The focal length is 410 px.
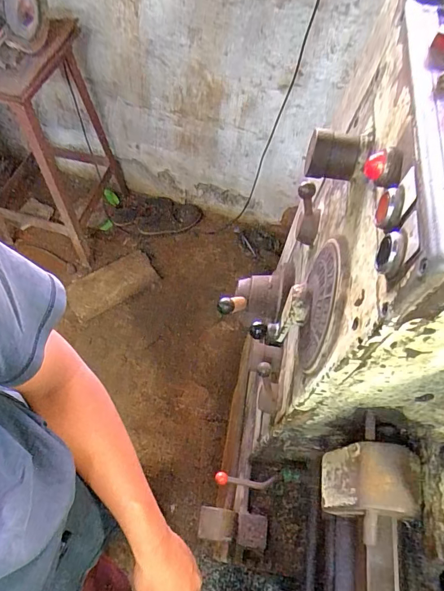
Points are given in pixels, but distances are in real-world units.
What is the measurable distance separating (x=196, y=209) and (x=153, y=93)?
506 mm

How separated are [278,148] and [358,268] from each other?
1293 mm

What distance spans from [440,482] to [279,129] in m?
1.351

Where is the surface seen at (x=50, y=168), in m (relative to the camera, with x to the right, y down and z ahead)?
(-0.634, -0.453, 1.529)

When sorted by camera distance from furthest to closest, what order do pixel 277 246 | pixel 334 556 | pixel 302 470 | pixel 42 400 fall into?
pixel 277 246
pixel 302 470
pixel 334 556
pixel 42 400

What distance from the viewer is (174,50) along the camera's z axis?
161.3 centimetres

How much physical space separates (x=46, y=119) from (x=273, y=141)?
1.132 m

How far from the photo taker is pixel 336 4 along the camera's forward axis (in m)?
1.154

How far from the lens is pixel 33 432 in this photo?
0.407 meters

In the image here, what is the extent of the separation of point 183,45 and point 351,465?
1.554 meters

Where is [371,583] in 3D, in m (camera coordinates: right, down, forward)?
(0.181, 0.351, 0.465)

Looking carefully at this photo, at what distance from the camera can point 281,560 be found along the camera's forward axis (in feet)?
2.674

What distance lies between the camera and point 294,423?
0.631m

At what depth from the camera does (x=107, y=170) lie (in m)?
2.001

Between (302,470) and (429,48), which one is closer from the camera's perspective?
(429,48)

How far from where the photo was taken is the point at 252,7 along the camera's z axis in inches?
53.79

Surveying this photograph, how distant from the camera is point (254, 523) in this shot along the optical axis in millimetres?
801

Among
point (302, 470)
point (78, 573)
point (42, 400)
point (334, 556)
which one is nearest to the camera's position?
point (42, 400)

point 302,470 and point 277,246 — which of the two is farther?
point 277,246

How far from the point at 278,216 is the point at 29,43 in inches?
42.10

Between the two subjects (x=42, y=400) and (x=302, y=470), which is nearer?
(x=42, y=400)

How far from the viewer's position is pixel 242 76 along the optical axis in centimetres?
152.7

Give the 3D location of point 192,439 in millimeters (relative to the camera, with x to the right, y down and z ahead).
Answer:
(-109, 523, 1403)
